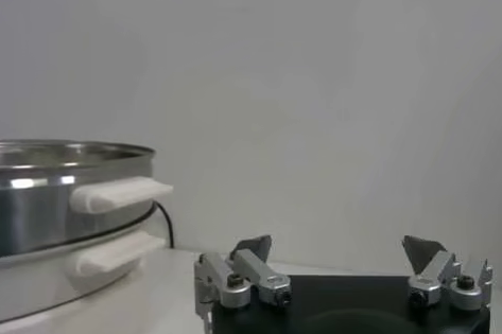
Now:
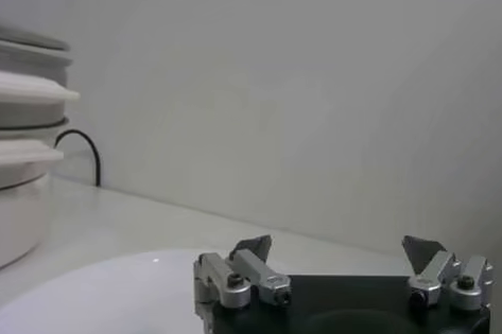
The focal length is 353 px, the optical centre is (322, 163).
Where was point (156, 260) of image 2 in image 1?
hidden
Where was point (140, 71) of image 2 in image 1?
[199, 138]
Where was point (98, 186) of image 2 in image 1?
[172, 247]
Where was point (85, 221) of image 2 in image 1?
[174, 288]
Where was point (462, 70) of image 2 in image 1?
out of view
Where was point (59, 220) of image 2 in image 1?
[153, 290]
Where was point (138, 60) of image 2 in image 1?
[197, 129]
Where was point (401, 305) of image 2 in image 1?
on the gripper
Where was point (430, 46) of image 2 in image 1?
[472, 77]
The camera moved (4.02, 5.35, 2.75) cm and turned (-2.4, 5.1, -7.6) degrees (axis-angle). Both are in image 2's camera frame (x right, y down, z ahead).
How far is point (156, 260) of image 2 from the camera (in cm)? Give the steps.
Same point in image 1: hidden, so can't triangulate
Depth by eye ≈ 38.4 cm
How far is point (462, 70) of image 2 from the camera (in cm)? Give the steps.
Same point in image 1: out of view, so can't triangulate
Depth by eye ≈ 57.4 cm
